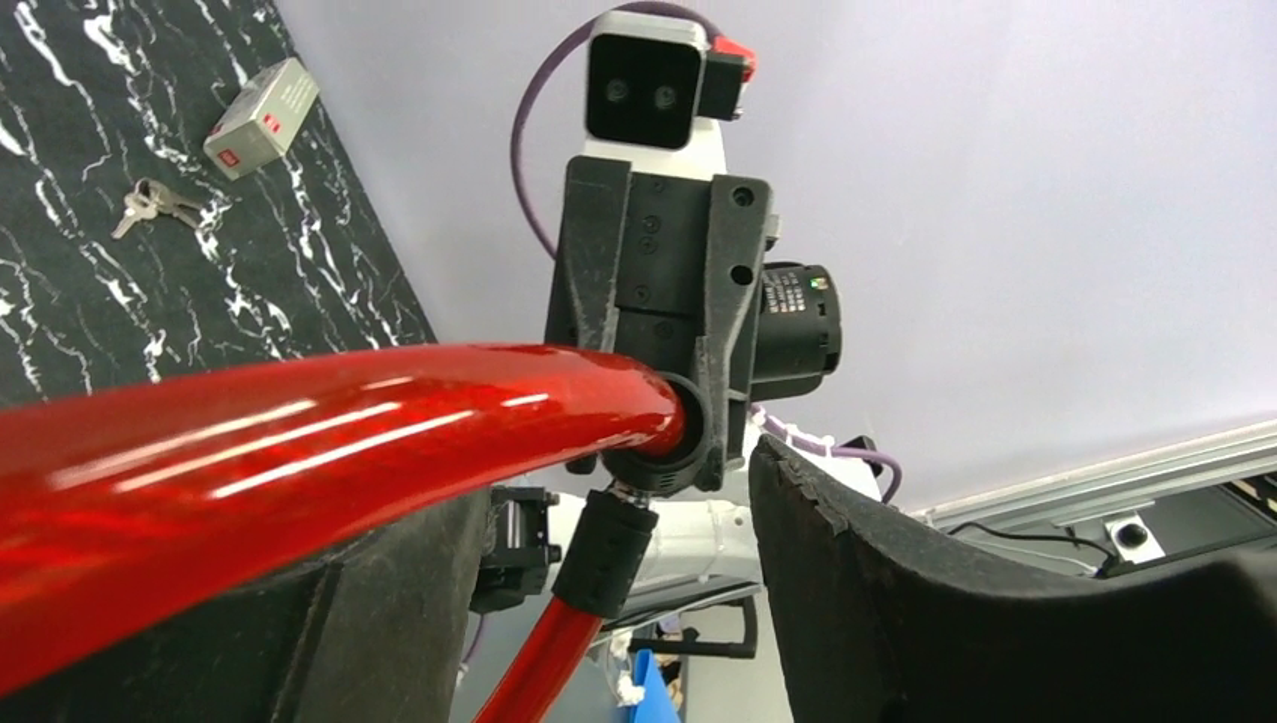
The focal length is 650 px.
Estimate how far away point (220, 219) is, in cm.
50.0
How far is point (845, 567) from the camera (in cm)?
8.4
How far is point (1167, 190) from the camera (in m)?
0.609
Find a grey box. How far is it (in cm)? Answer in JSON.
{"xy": [259, 118], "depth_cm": 49.9}
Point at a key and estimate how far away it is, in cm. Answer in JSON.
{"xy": [145, 208], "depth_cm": 43.7}
